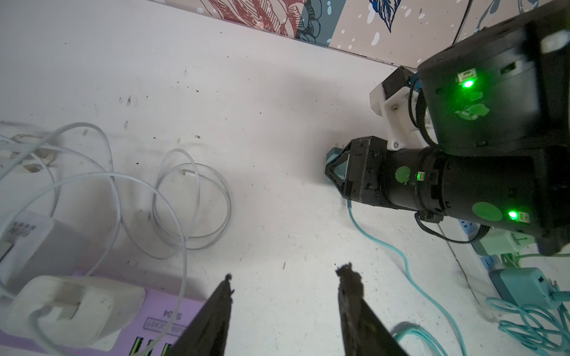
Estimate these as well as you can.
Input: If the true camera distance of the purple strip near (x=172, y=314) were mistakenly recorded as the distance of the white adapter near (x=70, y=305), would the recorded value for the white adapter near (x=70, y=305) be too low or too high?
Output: too high
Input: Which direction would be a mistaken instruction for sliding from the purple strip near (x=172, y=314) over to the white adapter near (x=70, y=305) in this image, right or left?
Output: right
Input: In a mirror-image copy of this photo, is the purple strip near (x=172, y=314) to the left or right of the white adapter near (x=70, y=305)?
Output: left
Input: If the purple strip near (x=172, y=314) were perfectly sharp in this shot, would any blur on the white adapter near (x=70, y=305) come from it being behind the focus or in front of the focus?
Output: in front of the focus
